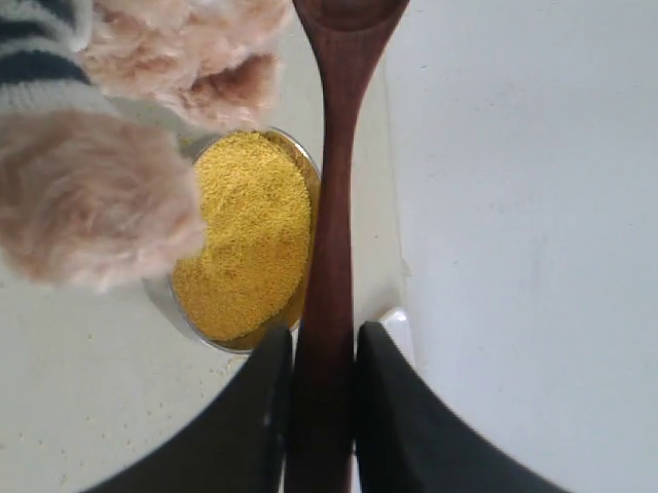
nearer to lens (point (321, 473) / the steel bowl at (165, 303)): point (321, 473)
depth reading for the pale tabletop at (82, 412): 293mm
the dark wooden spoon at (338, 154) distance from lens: 110mm
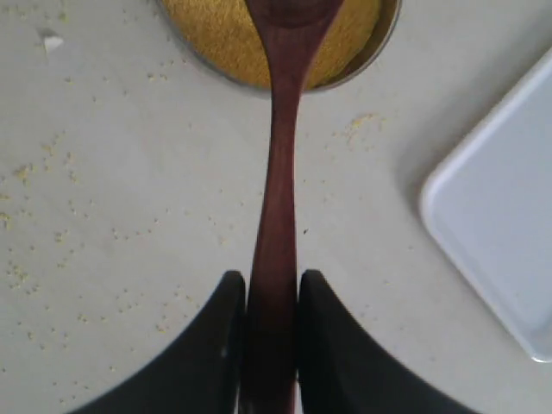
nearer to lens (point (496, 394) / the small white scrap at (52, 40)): the small white scrap at (52, 40)
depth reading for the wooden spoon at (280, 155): 108mm
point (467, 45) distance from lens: 329mm
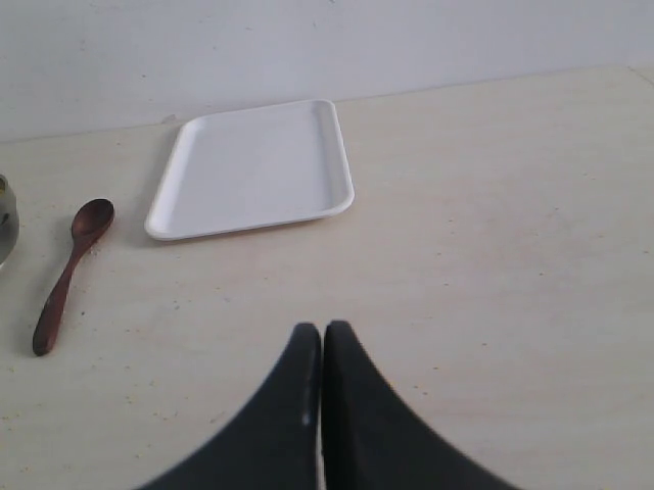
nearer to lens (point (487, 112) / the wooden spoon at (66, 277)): the wooden spoon at (66, 277)
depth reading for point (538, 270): 371mm
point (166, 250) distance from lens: 447mm
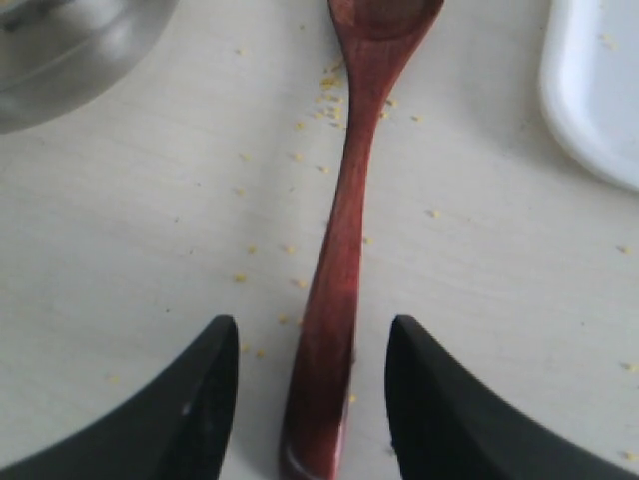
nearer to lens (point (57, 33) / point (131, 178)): point (57, 33)
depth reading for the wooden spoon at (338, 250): 142mm
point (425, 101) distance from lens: 163mm
